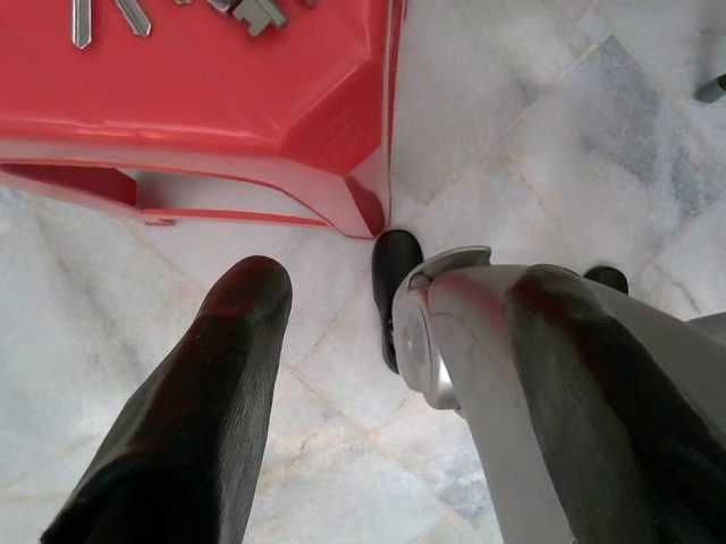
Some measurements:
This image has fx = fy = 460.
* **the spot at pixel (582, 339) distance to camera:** 7.4 centimetres
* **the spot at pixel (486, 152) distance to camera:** 61.2 centimetres
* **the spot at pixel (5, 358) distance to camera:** 62.9 centimetres
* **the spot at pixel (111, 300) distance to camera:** 62.0 centimetres
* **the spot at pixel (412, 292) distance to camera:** 34.8 centimetres
